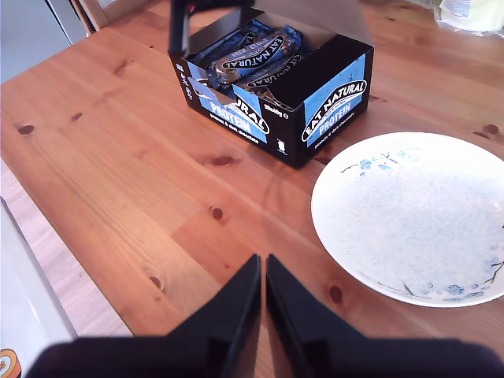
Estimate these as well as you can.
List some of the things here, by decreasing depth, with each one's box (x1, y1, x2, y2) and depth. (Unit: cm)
1. wrapped protein bar: [191, 20, 273, 68]; 47.5 cm
2. wrapped protein bar: [207, 25, 301, 84]; 42.2 cm
3. wrapped protein bar: [234, 53, 303, 95]; 40.0 cm
4. black snack bar box: [171, 7, 374, 168]; 38.7 cm
5. wrapped protein bar: [259, 90, 294, 112]; 38.2 cm
6. white floral plate: [312, 132, 504, 307]; 35.2 cm

